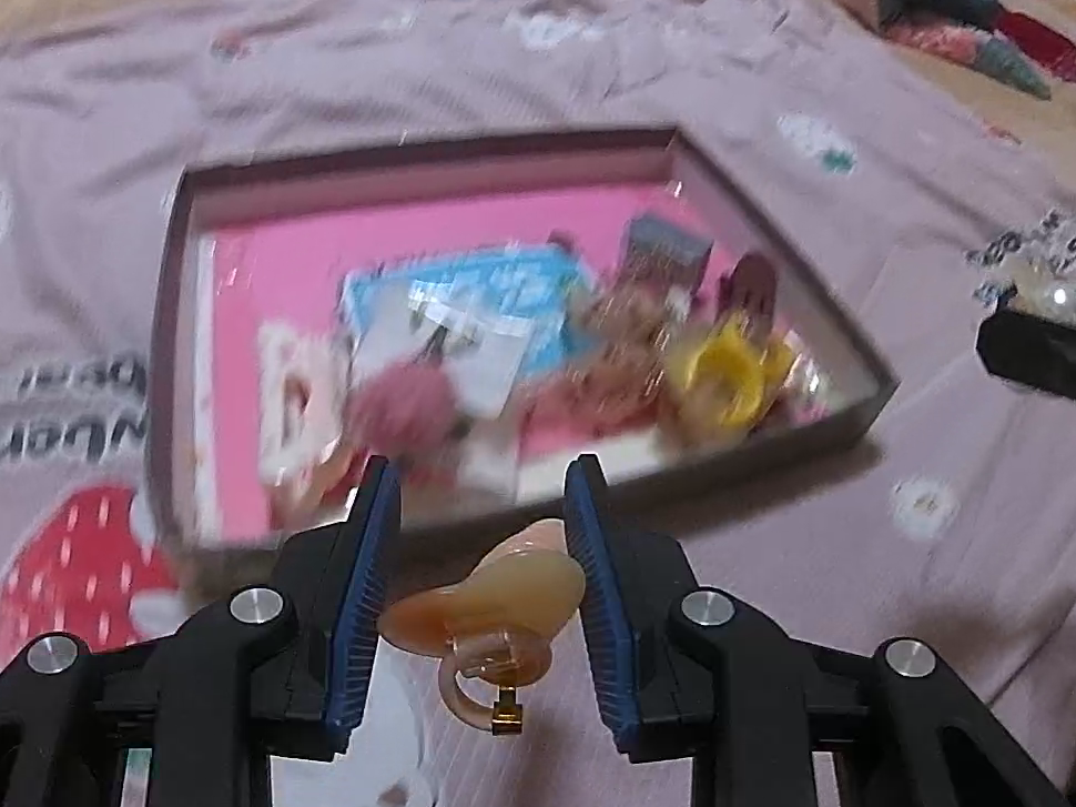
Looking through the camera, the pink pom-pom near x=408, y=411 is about 224 millimetres away.
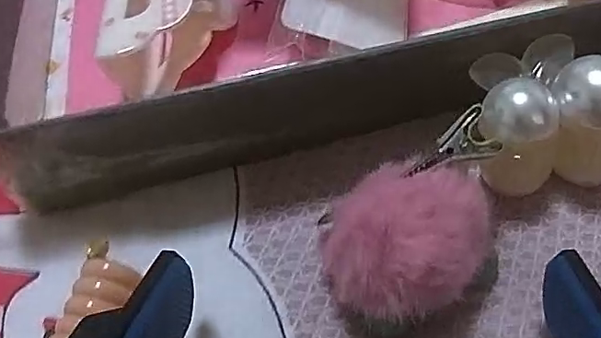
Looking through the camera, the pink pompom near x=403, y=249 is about 112 millimetres away.
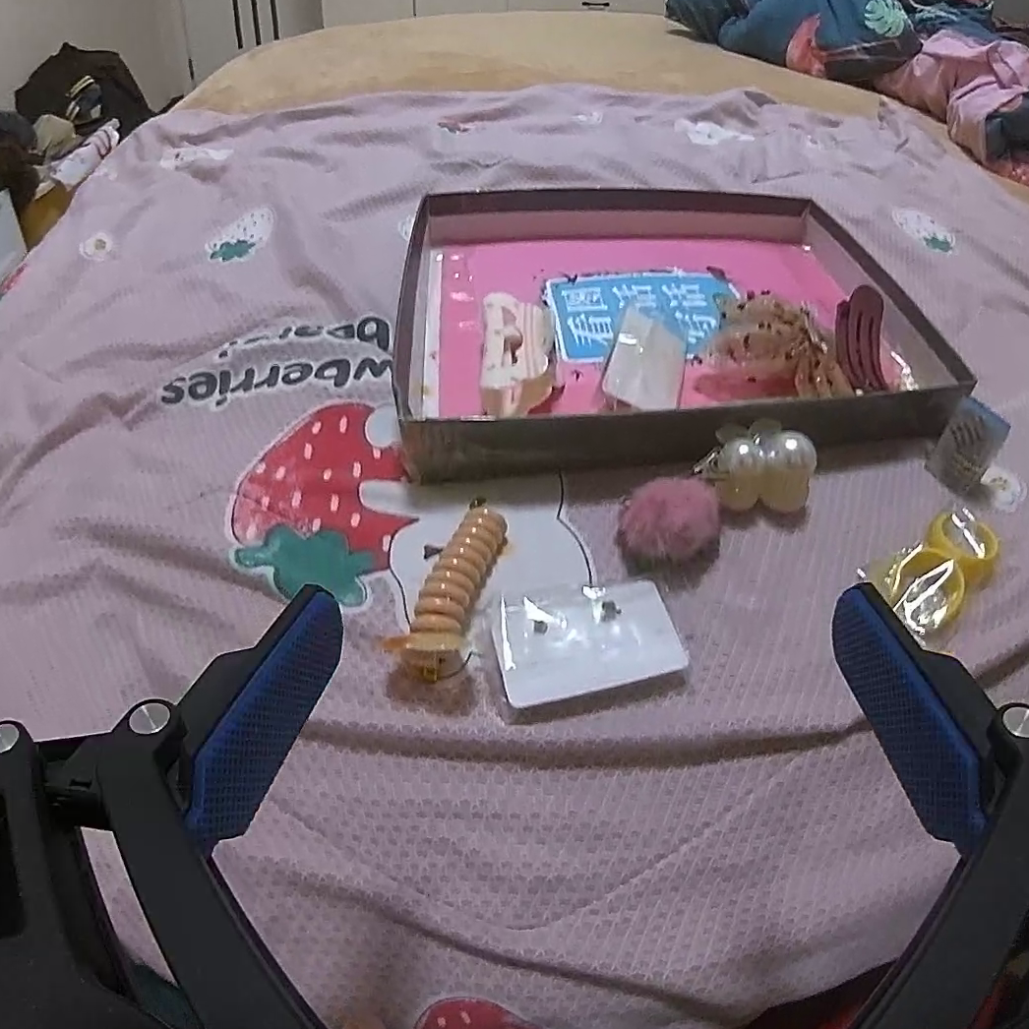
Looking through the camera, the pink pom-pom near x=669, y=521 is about 222 millimetres away.
